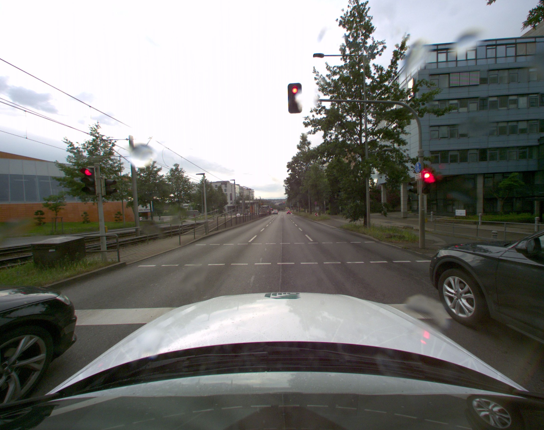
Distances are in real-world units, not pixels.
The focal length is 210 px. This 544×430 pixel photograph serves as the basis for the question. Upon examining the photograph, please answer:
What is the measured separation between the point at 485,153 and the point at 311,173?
23.9m

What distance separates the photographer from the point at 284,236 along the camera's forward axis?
13.3m

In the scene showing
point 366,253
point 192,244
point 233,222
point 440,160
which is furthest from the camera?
point 440,160

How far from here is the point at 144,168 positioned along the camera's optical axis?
1651 inches

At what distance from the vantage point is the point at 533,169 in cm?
2726

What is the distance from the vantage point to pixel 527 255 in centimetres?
200

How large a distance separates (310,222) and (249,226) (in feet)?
28.6

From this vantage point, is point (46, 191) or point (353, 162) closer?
point (353, 162)

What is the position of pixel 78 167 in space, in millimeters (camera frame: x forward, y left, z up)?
(28265, 24816, 6069)

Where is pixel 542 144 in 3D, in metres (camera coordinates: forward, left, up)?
(27.05, -36.10, 9.26)

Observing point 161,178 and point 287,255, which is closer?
point 287,255

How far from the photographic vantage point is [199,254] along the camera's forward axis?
8237mm

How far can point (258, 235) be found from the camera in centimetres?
1428

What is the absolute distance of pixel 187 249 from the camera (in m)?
9.58

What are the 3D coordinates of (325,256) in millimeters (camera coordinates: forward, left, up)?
(7290, -1853, -1388)

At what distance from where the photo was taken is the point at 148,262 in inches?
282

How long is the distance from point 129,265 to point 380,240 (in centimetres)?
1052

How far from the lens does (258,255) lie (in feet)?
25.2

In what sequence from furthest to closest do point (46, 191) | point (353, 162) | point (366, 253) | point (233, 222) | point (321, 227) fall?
point (46, 191), point (233, 222), point (321, 227), point (353, 162), point (366, 253)

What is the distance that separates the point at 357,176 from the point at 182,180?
48336 mm

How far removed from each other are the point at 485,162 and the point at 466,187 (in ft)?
12.7

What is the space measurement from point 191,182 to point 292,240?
4919 cm
